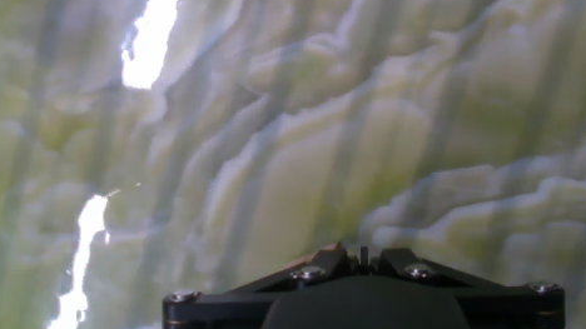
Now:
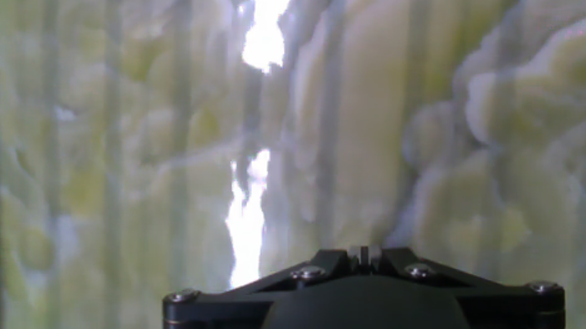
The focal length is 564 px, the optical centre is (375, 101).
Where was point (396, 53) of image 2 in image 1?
[314, 188]
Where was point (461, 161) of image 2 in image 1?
hidden
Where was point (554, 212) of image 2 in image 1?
out of view
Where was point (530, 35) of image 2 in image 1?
[434, 204]
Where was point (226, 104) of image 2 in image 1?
[138, 193]
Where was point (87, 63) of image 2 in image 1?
[0, 117]
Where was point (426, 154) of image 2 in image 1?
hidden
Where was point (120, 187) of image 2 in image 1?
[10, 245]
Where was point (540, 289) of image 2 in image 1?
on the gripper
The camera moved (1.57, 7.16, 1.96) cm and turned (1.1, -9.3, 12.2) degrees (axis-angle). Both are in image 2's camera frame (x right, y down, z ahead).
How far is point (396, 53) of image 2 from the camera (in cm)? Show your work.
Match in image 1: (314, 188)
Lens distortion: small
Corrected for the turn = (314, 188) rotated by (-1.1, 9.3, -12.2) degrees = (426, 200)
Shift in y = 200 - 53 = 147 px
Pixels from centre = 200 - 101 = 99 px
Depth = (focal length * move down - pixels from centre * move ahead) / shift = (564 * 7.16 - 99 * 1.96) / 147 = (4038.24 - 194.04) / 147 = 3844.2 / 147 = 26.2 cm
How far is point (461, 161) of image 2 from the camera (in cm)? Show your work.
Match in image 1: hidden, so can't triangulate
Depth by eye ~ 25.9 cm
